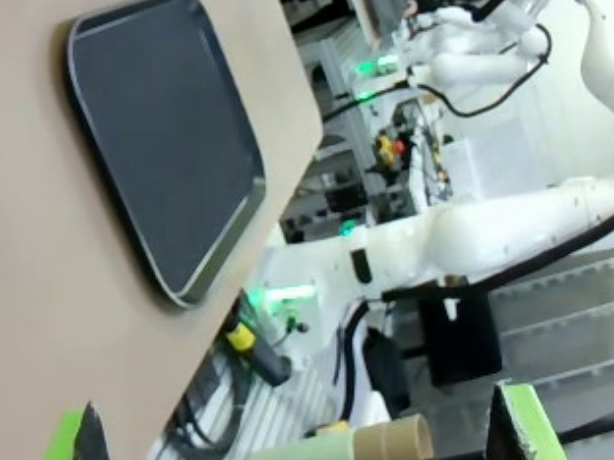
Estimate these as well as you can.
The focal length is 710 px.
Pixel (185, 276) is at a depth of 24.5 inches.
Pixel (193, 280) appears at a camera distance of 25.0 inches.
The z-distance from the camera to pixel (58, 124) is 19.4 inches.
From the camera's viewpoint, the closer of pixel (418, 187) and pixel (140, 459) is pixel (140, 459).
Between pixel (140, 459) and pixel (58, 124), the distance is 9.8 inches.
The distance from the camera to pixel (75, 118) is 20.3 inches.
